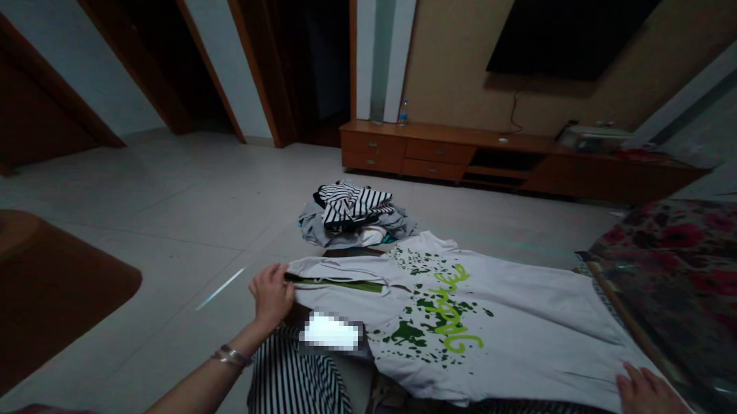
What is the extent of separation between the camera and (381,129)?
1.864m

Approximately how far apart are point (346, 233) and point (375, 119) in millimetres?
1745

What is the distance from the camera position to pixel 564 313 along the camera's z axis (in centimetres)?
43.1

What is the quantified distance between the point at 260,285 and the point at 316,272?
13.8 centimetres

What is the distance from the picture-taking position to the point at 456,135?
5.759 feet

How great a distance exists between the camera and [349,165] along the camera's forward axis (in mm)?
1836

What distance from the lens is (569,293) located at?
1.588 ft

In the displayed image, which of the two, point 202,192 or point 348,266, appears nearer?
point 348,266

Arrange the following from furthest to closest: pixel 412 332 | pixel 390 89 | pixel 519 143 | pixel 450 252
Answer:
pixel 390 89 > pixel 519 143 > pixel 450 252 > pixel 412 332

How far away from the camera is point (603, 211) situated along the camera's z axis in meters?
1.629

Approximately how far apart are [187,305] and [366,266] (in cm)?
82.3

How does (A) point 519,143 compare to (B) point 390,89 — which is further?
(B) point 390,89

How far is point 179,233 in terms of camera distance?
1.280m

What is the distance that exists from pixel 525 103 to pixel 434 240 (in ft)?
6.170

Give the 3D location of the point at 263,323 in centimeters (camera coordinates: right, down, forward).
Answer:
(-18.5, 27.4, 35.4)

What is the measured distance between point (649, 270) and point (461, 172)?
4.185ft

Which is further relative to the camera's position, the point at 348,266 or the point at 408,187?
the point at 408,187

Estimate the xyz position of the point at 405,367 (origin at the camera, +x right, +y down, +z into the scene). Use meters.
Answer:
(0.067, 0.387, 0.336)

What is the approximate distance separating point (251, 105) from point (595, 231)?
324.4 centimetres

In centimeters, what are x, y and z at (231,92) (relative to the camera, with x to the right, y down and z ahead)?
(-121.2, -133.7, 216.6)

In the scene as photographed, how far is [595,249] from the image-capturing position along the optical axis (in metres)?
1.059

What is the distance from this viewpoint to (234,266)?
1011 mm

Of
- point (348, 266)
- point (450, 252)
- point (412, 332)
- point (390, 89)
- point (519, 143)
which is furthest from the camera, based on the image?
point (390, 89)
